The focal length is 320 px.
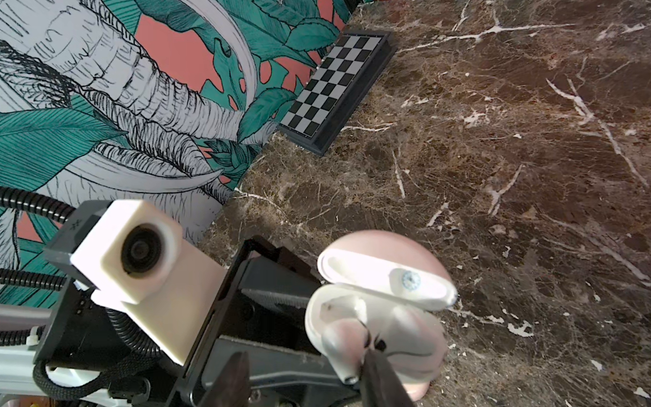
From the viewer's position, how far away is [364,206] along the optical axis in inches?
19.68

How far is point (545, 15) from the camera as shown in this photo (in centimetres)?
47.8

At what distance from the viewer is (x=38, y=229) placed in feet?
1.714

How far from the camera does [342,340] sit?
11.2cm

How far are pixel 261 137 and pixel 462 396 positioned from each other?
1.988 feet

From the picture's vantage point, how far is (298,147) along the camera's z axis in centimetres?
64.4

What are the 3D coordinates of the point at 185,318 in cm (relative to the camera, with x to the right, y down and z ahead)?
(-7.4, 5.6, 16.7)

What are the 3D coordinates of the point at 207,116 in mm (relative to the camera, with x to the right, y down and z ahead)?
(-252, -172, 652)

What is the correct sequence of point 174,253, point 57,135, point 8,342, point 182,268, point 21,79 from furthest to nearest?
point 57,135 > point 21,79 > point 8,342 > point 182,268 > point 174,253

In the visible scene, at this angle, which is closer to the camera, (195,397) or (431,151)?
(195,397)

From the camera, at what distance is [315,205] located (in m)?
0.552

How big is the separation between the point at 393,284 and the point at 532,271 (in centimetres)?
30.8

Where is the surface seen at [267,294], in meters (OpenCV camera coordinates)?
(-0.030, 0.043, 0.163)

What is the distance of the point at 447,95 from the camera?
0.509 m

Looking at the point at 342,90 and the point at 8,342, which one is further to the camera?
the point at 342,90

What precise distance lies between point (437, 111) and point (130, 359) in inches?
18.96

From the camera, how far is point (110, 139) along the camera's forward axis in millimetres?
548

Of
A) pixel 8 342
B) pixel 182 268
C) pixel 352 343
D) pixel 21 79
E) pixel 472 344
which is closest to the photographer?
pixel 352 343

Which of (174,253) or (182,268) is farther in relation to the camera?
(182,268)

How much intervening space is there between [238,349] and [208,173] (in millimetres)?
606

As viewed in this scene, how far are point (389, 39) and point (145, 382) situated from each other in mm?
650

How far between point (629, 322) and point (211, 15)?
715 mm

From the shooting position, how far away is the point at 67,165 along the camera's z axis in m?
0.518
